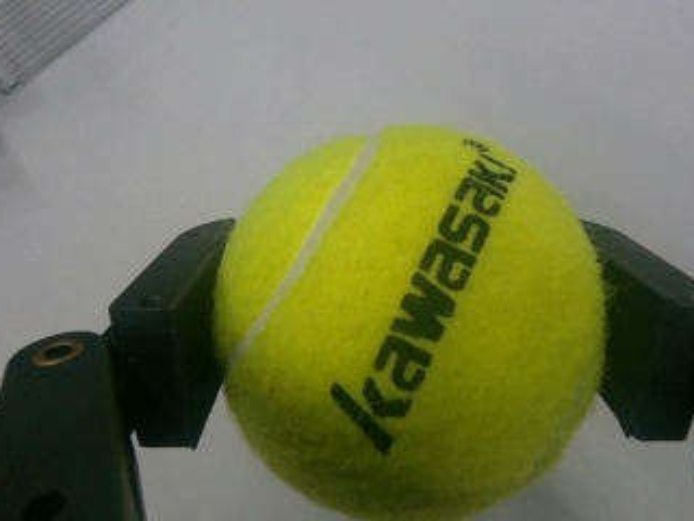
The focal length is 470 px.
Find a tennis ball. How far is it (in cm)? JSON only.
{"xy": [408, 328], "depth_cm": 6.4}
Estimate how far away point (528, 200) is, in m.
0.072
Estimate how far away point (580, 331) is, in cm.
7.0
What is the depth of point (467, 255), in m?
0.066
